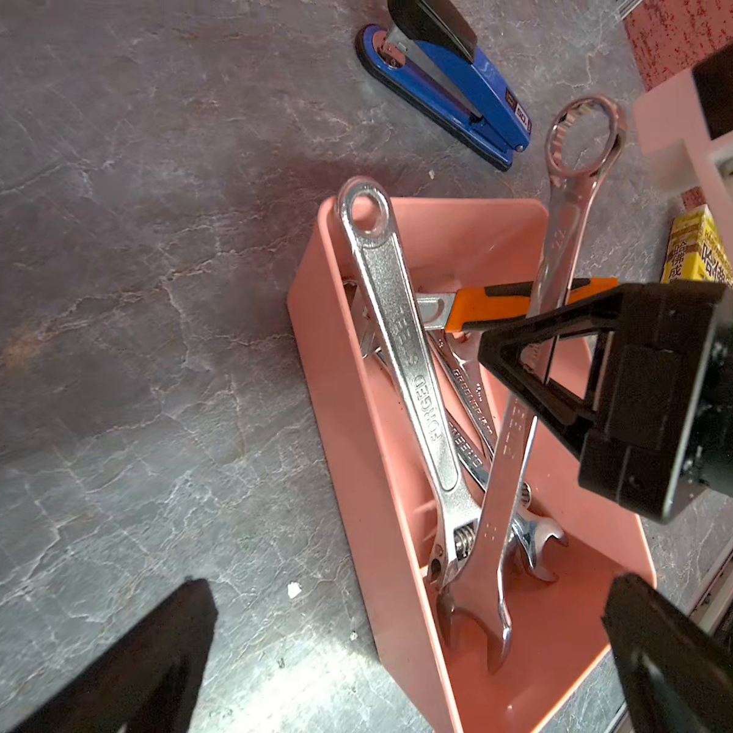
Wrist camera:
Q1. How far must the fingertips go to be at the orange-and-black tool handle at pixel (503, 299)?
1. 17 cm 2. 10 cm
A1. 1

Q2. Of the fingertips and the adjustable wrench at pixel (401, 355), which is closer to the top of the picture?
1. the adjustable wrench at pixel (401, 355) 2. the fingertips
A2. 1

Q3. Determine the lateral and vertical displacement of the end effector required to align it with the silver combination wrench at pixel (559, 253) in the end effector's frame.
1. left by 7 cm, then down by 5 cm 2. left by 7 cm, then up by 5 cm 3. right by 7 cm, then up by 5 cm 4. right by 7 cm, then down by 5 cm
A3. 3

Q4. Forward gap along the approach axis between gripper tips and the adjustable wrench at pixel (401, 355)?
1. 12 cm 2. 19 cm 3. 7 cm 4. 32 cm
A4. 1

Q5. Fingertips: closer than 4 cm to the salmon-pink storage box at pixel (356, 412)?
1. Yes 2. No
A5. 2

